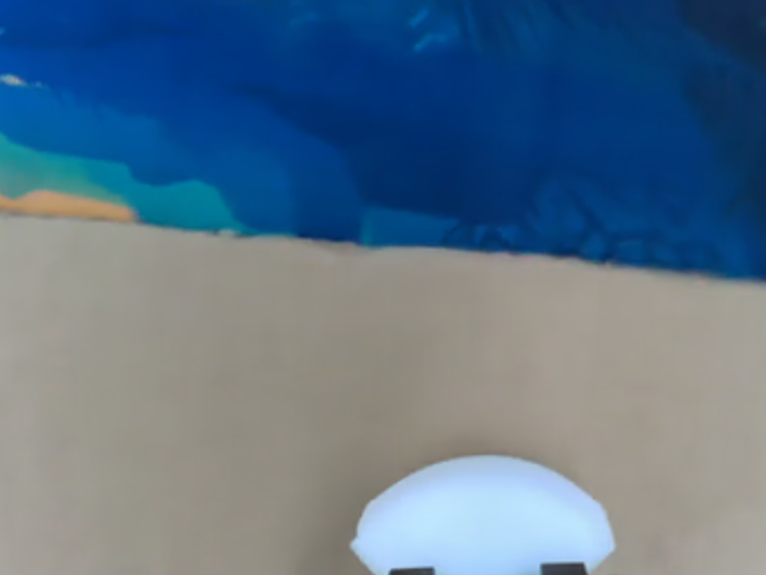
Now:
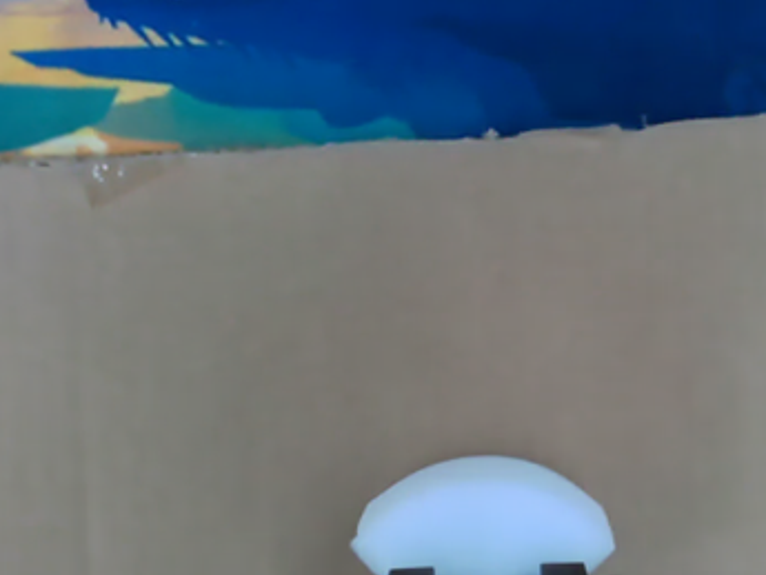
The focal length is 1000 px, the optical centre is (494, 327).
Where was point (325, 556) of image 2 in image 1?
out of view
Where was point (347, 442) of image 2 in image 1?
[116, 500]
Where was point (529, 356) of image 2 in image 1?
[306, 438]
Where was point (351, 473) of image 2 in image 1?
[117, 530]
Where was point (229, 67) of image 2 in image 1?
[43, 111]
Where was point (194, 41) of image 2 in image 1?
[11, 80]
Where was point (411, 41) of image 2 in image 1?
[229, 108]
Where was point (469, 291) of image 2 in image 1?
[255, 367]
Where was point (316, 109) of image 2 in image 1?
[125, 165]
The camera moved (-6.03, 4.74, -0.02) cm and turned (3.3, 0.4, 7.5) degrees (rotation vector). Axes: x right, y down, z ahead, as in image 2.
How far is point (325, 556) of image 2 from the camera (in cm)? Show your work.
Same point in image 1: out of view, so can't triangulate
Estimated depth ~ 28.5 cm
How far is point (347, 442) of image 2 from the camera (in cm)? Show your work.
Same point in image 1: (116, 500)
Lens distortion: small
Without the rotation = (116, 500) rotated by (-3.3, -0.4, -7.5) degrees = (133, 610)
Shift in x = 133 - 347 = -214 px
Pixels from centre = 133 - 494 = -361 px
Depth = (focal length * move right - pixels from centre * move ahead) / shift = (1000 * (-6.03) - (-361) * (-0.02)) / (-214) = (-6030 - 7.22) / (-214) = -6037.22 / (-214) = 28.2 cm
